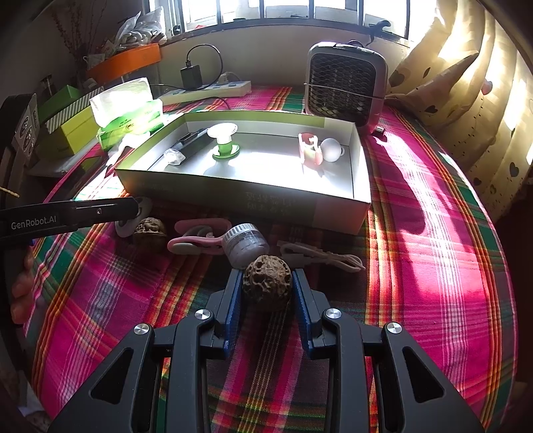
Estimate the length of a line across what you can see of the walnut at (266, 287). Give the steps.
Actual span ≈ 3.1 cm
Opposite edges: (264, 310), (270, 255)
Span in pixels = √((270 - 264)² + (310 - 255)²) = 55 px
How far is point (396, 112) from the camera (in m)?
0.371
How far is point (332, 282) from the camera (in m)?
0.127
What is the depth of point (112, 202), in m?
0.128
